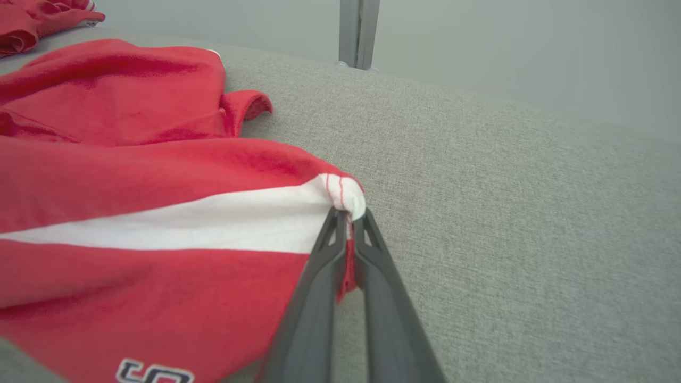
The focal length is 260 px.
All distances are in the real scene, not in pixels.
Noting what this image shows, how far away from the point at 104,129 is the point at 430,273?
20.6 centimetres

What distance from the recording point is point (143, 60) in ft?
0.582

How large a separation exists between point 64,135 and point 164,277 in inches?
5.08

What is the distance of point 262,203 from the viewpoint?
110 mm

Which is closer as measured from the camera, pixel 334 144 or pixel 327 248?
pixel 327 248

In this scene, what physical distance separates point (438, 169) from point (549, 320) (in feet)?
0.343

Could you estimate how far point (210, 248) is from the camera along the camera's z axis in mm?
105

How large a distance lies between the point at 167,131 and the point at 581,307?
24.2cm

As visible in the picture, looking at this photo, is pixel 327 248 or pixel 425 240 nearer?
pixel 327 248

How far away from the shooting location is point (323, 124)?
0.211 metres

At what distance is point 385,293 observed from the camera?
6.6cm

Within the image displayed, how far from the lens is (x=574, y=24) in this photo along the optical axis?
425 millimetres

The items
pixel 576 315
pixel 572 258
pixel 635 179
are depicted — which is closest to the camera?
pixel 576 315

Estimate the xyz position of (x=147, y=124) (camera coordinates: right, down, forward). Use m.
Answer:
(-0.114, -0.039, 0.153)

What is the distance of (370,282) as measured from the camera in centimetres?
6.9

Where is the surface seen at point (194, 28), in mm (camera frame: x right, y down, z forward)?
(-353, -393, 623)

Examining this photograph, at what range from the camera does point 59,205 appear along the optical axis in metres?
0.104

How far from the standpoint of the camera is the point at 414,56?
1.769ft

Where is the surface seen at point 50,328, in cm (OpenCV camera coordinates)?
(-10.4, 5.0, 8.7)

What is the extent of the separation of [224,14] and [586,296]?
74.6 centimetres

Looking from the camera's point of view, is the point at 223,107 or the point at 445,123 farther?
the point at 445,123

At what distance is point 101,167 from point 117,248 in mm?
36

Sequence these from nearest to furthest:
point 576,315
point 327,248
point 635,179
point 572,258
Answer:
point 327,248 → point 576,315 → point 572,258 → point 635,179
